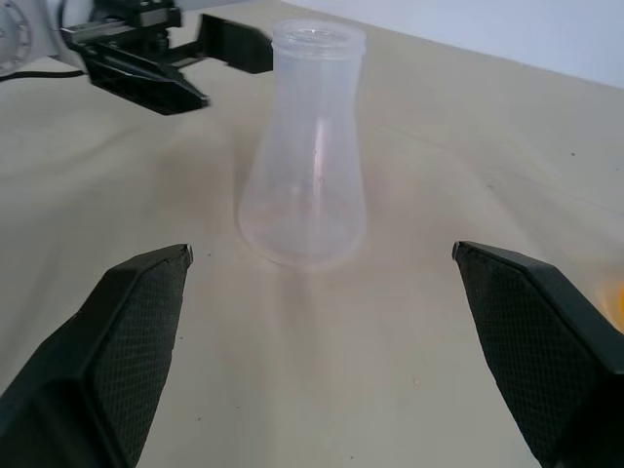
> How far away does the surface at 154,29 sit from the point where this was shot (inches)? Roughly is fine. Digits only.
9
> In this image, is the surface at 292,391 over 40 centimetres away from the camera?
no
